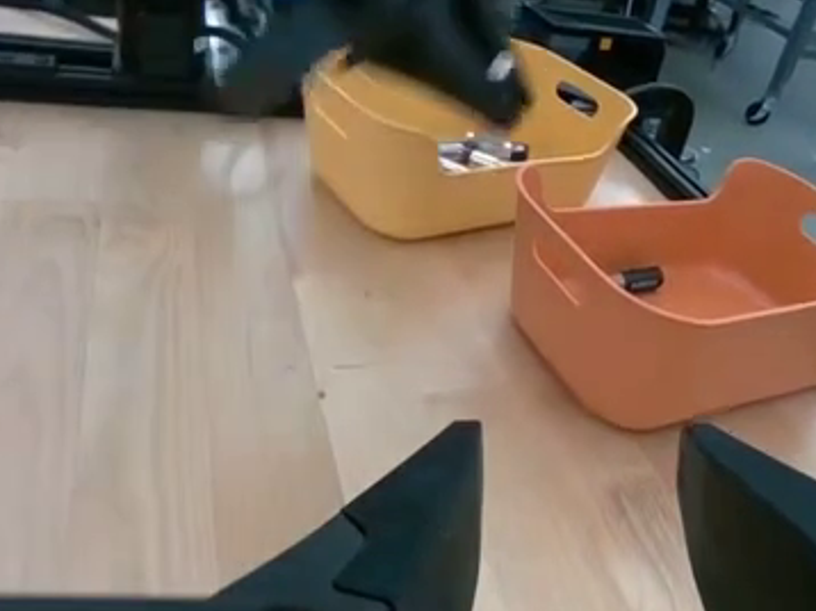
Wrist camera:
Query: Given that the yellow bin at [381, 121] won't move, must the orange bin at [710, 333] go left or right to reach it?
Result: Left
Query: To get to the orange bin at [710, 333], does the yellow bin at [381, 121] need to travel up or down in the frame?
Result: Down
